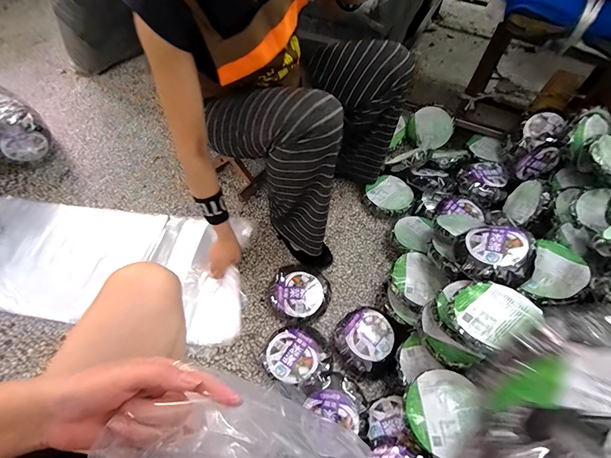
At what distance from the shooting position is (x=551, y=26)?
0.892 m

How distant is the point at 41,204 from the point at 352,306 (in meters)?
1.006

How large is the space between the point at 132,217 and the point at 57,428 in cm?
86.8

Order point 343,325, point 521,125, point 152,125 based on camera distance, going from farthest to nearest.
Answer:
1. point 152,125
2. point 521,125
3. point 343,325

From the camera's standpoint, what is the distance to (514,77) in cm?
158.9

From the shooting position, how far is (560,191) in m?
0.941

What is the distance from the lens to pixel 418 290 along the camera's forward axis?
0.827 meters

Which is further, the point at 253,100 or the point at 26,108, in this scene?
the point at 26,108

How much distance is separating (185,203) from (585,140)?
116.4 cm

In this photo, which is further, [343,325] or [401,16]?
[401,16]

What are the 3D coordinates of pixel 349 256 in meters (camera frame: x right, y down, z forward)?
(0.129, 0.080, 0.981)

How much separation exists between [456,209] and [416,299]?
327 millimetres

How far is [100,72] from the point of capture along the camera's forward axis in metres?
1.518

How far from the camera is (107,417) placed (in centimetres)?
26.1

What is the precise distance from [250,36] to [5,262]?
0.924 metres

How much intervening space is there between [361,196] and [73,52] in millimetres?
1381

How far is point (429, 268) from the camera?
872 mm

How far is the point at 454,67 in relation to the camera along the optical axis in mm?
1631

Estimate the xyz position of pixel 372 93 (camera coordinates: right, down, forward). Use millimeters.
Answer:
(165, -333, 816)

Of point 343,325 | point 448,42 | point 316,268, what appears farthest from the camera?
point 448,42

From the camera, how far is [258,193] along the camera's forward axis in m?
1.099

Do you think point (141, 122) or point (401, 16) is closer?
point (401, 16)

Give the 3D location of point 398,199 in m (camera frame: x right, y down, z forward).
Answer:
(0.296, -0.093, 1.054)
